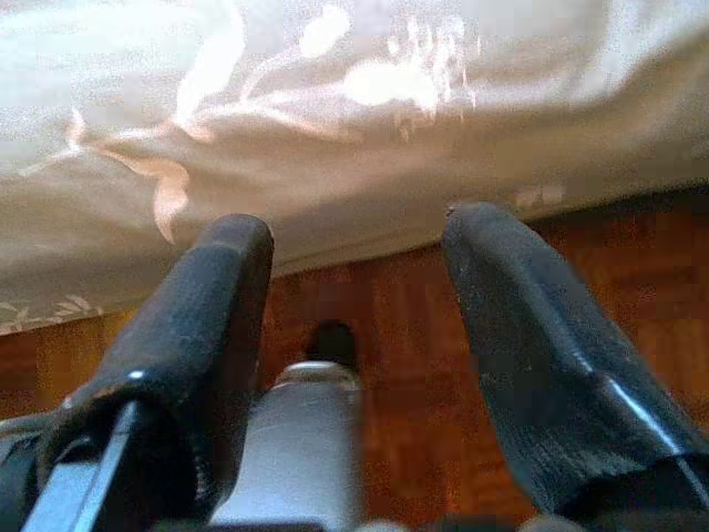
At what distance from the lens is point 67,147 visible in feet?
0.839

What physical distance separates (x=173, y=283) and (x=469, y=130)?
23.1cm

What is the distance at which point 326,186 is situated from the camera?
0.910 feet

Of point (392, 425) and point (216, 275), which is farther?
point (392, 425)

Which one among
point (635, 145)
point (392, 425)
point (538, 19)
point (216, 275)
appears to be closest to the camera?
point (216, 275)

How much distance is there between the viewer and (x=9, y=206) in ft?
0.880

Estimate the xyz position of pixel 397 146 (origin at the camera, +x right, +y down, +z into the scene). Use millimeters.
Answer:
(28, -69, 262)

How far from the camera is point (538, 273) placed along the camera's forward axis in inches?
2.62

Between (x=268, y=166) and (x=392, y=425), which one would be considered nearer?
(x=268, y=166)

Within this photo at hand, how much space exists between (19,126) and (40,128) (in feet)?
0.038

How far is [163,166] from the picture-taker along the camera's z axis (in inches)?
10.35

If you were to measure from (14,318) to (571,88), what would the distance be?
488mm

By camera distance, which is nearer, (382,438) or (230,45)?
(230,45)

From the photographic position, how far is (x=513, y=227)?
7.9 cm

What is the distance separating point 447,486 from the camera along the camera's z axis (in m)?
0.680

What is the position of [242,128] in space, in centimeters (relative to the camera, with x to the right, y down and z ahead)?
(-6.2, -7.8, 25.4)

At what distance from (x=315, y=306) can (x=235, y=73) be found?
47.6 cm

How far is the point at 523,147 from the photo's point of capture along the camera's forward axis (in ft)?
0.915

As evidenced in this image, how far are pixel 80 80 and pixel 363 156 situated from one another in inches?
6.55

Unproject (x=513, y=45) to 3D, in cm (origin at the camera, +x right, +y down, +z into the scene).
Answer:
(9.0, -12.0, 24.1)

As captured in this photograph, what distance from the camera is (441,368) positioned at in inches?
26.84

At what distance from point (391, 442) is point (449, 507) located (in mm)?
133

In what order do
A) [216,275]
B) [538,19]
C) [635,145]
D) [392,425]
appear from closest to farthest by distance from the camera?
[216,275], [538,19], [635,145], [392,425]
